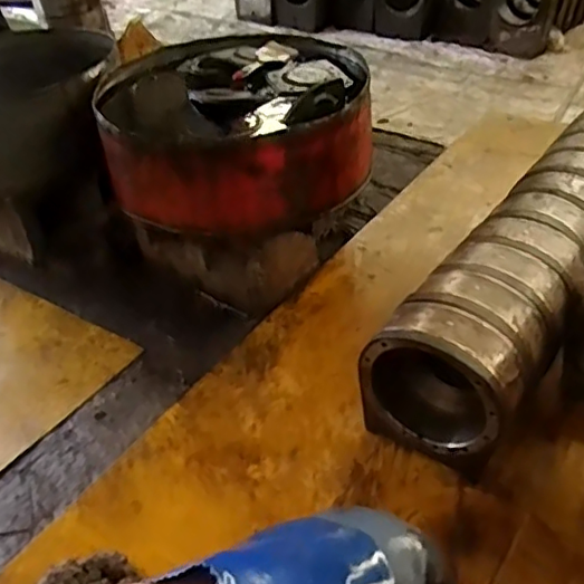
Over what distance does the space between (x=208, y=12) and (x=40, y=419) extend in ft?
6.952

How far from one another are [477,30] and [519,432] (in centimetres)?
179.7

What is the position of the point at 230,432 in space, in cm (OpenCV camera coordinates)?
(-10.1, 23.2, 108.8)

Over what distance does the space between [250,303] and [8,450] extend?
495mm

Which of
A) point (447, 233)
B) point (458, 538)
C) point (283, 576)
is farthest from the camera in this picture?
point (447, 233)

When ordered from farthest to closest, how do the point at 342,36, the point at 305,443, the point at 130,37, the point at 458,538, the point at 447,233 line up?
the point at 342,36, the point at 130,37, the point at 447,233, the point at 305,443, the point at 458,538

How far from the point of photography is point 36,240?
1497 millimetres

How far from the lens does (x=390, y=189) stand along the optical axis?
164.6 centimetres

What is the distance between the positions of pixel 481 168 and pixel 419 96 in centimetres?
49.0

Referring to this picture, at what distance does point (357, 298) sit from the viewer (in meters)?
1.341

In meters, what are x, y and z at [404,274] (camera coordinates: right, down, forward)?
(0.239, -0.038, 1.400)

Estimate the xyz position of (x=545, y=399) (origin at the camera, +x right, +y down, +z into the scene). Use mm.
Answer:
(417, 176, 1091)

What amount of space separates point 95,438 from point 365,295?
0.589m

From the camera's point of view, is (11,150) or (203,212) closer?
(203,212)

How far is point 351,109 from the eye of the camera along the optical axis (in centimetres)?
118.7

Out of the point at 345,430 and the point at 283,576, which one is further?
the point at 345,430

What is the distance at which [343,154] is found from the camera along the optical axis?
1.202m

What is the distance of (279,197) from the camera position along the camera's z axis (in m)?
1.182

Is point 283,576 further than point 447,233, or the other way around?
point 447,233

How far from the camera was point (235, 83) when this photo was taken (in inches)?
51.58

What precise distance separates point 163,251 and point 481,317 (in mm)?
786

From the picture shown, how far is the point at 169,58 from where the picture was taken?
141.6cm

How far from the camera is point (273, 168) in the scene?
114.0 centimetres
